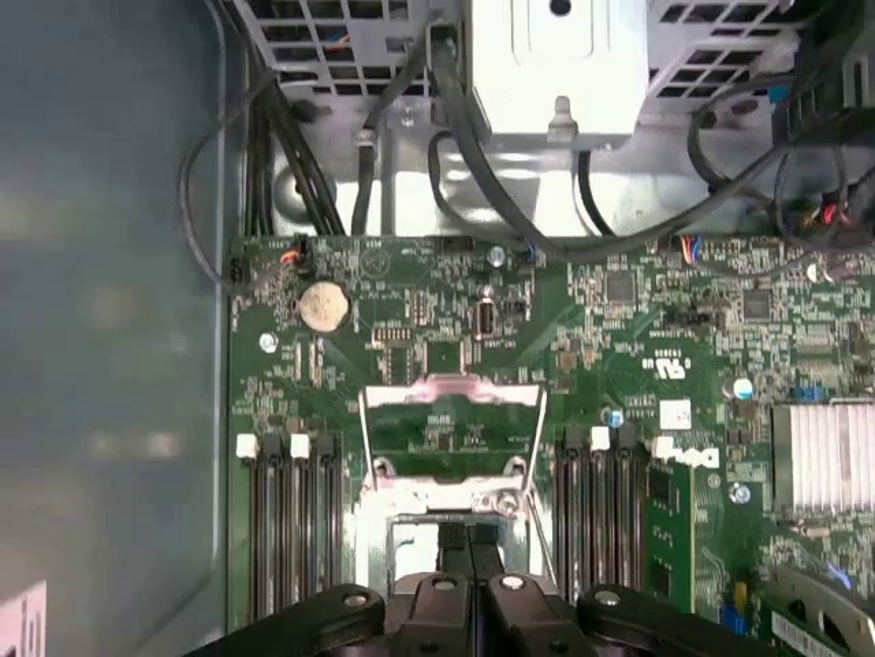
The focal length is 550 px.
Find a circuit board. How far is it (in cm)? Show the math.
Pixel: (648, 349)
Endpoints: (230, 432), (773, 432)
Size in pixels = 773 − 230 = 543 px
Real size ≈ 22.5 cm
Depth = focal length × real size / size in pixels = 550 × 22.5 / 543 = 22.8 cm
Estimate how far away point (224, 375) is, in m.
0.221
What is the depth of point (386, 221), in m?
0.241
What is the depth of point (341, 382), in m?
0.223
